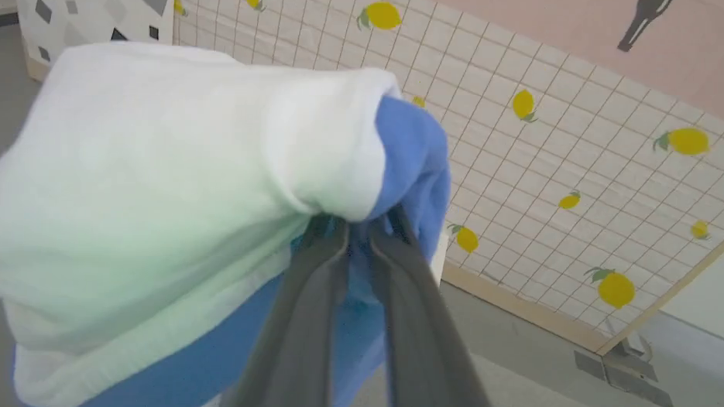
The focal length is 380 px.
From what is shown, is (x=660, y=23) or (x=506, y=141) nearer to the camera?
(x=660, y=23)

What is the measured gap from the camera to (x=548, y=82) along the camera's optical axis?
2.260ft

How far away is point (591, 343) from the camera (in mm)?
990

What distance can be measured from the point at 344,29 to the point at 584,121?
493 mm

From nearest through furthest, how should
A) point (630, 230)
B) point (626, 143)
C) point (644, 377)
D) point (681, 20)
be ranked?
point (681, 20), point (626, 143), point (630, 230), point (644, 377)

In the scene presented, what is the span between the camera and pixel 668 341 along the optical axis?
43.89 inches

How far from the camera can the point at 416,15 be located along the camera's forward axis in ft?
2.252

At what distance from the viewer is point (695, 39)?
58.9cm

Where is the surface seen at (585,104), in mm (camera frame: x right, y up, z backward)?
(409, 181, -692)

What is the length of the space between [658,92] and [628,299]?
48.0 cm

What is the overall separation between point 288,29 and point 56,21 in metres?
0.726

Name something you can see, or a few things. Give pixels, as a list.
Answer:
- garment (161,191)

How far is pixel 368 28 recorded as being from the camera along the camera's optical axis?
2.373ft

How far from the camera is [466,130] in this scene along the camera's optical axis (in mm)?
785

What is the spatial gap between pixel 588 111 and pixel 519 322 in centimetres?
56.4

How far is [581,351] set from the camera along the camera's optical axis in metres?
0.998

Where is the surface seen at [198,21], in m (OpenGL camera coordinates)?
(-0.380, 0.423, -0.820)

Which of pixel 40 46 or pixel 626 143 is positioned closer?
pixel 626 143
